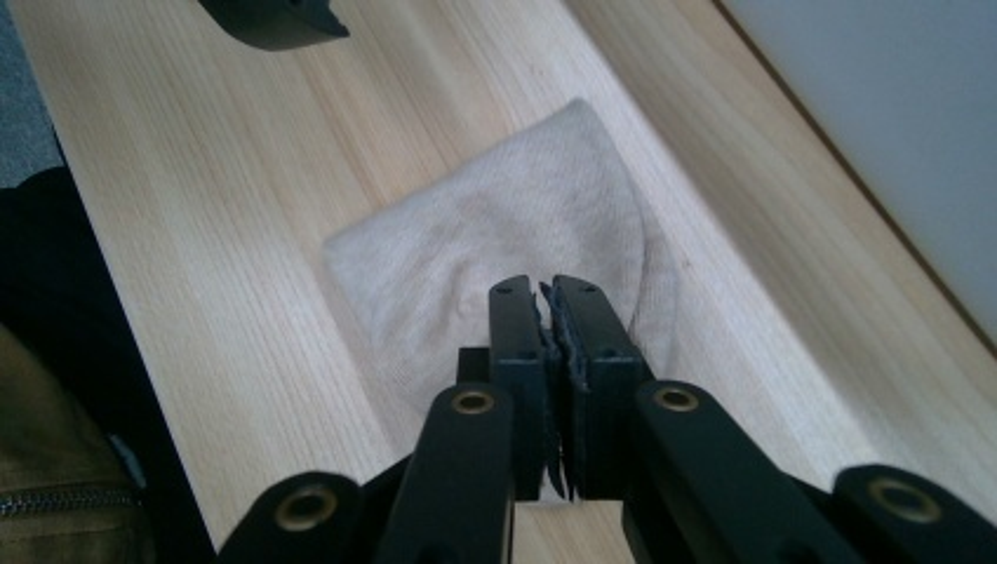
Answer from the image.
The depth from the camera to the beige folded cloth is 15.4 centimeters.
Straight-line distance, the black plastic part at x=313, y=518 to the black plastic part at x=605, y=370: 3.9 centimeters.
